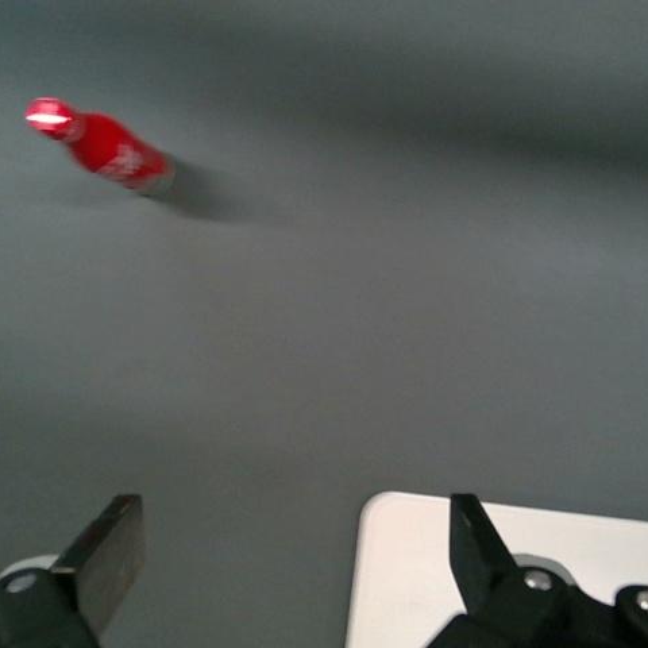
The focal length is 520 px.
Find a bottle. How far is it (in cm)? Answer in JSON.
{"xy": [99, 142], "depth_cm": 42.3}
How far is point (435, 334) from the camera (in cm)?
55.5
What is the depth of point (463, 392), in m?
0.558
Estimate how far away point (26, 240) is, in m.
0.569
